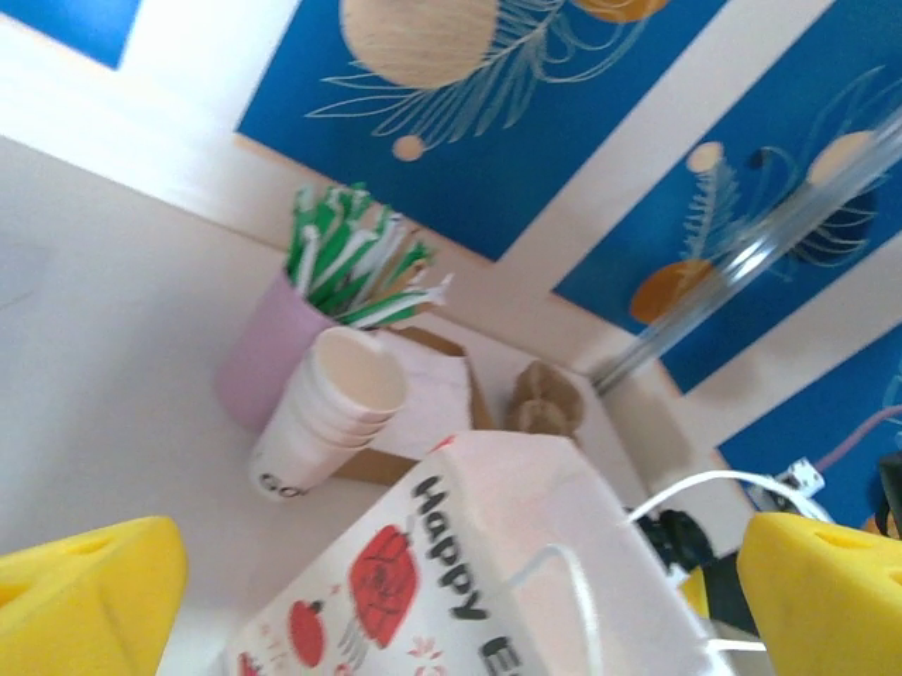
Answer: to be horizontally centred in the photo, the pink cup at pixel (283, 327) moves right.
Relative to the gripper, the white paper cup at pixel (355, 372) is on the left.
